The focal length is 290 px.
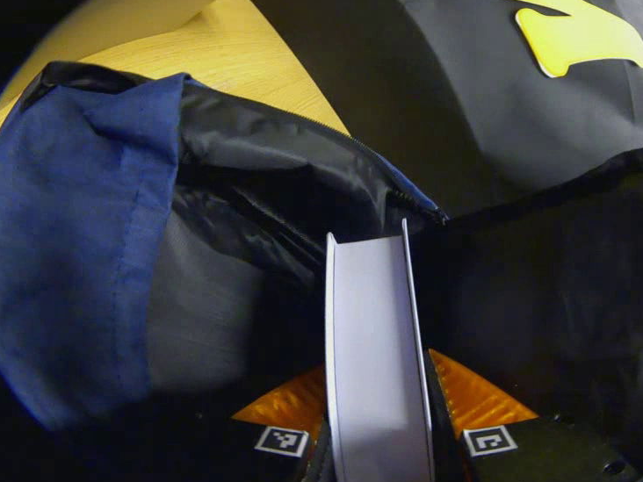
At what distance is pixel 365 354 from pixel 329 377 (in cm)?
1.9

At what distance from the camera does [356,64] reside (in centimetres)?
31.9

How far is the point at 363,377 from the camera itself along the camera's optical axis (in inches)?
4.00

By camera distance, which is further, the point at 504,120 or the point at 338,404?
the point at 504,120

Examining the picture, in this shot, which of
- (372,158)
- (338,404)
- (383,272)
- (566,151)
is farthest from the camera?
(566,151)

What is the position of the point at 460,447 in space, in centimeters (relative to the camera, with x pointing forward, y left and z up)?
(5.3, -3.6, -7.1)

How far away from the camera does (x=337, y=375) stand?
0.344 feet

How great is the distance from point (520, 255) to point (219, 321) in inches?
8.07

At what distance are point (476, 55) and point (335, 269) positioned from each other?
0.396 meters

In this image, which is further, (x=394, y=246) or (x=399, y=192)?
(x=399, y=192)

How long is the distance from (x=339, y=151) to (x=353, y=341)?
0.137 m

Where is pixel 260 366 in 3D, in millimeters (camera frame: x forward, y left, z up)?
(176, 48, -99)

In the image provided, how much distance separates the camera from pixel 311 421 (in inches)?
3.26

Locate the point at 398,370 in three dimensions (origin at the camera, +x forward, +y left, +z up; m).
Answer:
(0.100, -0.029, -0.061)

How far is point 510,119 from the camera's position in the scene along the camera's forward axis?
326mm

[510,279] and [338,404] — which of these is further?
[510,279]

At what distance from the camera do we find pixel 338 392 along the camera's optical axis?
0.099 meters

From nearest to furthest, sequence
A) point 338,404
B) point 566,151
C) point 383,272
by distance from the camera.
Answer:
point 338,404
point 383,272
point 566,151

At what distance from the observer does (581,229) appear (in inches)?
4.29

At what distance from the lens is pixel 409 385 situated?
0.311 ft

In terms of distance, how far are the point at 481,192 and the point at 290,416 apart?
0.499 meters

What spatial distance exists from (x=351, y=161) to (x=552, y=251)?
0.149m

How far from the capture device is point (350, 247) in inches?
5.81
